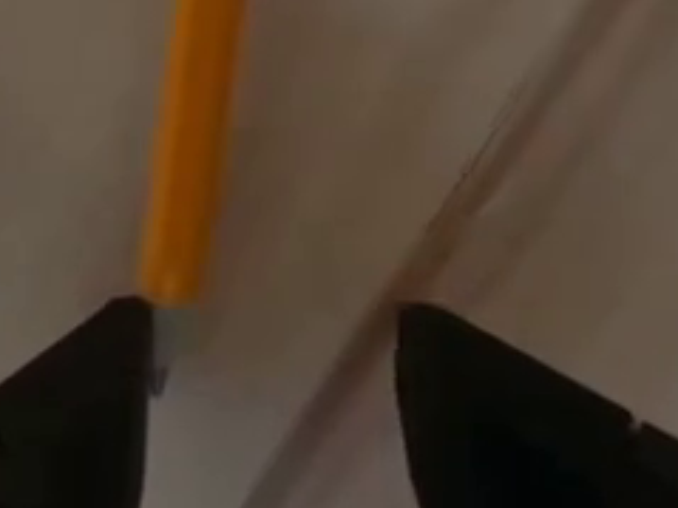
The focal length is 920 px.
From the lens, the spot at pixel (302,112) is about 108 millimeters away.
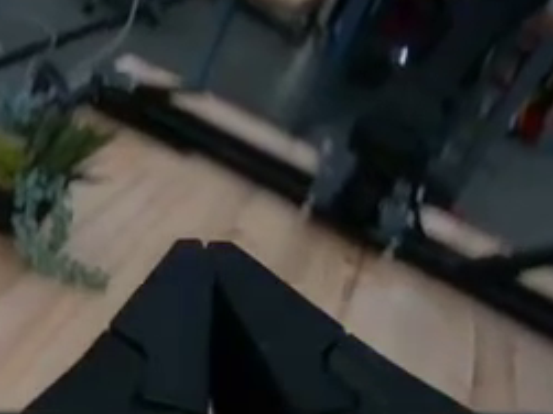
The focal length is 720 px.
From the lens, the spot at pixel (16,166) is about 578 millimeters away.
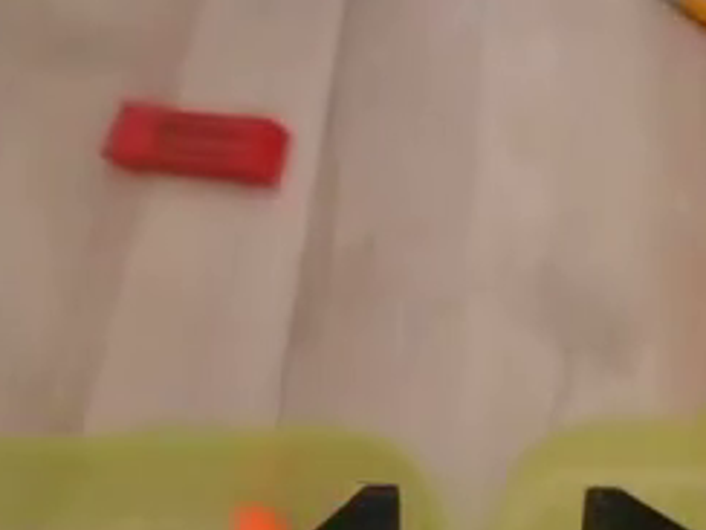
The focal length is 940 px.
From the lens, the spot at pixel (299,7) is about 303 millimeters away.
